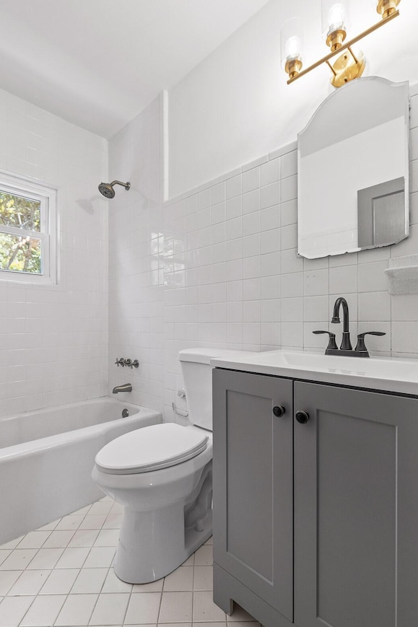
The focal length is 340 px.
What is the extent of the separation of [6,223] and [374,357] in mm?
2371

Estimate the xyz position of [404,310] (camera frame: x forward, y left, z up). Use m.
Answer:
(1.17, -0.68, 0.01)

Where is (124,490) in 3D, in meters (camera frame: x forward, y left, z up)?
(1.21, 0.31, -0.64)

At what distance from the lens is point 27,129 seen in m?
2.30

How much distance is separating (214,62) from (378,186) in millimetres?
1303

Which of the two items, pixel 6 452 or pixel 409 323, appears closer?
pixel 409 323

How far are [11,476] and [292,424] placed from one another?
4.54 ft

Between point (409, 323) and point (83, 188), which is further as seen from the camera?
point (83, 188)

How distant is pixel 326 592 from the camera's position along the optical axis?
32.5 inches

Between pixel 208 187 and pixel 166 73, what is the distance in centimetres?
82

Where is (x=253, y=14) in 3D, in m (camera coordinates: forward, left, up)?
(1.69, -0.22, 1.48)

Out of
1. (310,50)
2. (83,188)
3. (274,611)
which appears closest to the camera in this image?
(274,611)

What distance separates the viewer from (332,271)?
135 centimetres

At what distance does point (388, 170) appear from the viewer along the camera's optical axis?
1203mm

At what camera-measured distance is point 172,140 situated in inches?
85.7

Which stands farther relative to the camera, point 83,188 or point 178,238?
point 83,188

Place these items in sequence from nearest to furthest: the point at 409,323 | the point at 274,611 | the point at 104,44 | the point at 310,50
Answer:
1. the point at 274,611
2. the point at 409,323
3. the point at 310,50
4. the point at 104,44

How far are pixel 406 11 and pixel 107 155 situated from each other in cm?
220

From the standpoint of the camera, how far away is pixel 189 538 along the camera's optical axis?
1475 millimetres

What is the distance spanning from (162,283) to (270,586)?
65.8 inches

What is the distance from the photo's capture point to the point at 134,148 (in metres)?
2.49

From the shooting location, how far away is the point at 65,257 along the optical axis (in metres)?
2.50

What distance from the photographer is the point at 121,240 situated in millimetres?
2616
